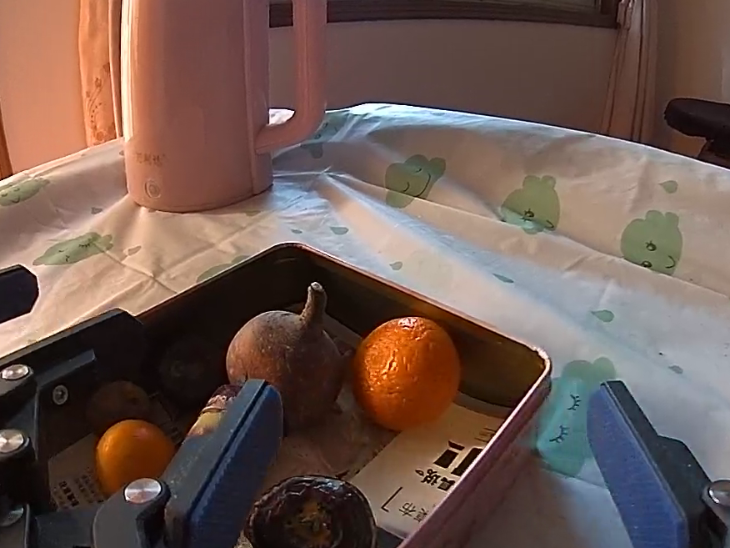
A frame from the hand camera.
Is the large dimpled orange located at column 405, row 367 narrower than a width of 2 centimeters? Write 1 for yes and 0 for no.
=> 0
Which way must the pink kettle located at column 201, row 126 move to reach the large dimpled orange located at column 405, row 367, left or right?
=> right
Looking at the frame, which way is the large dimpled orange located at column 405, row 367 from the pink kettle, up or down?
=> down
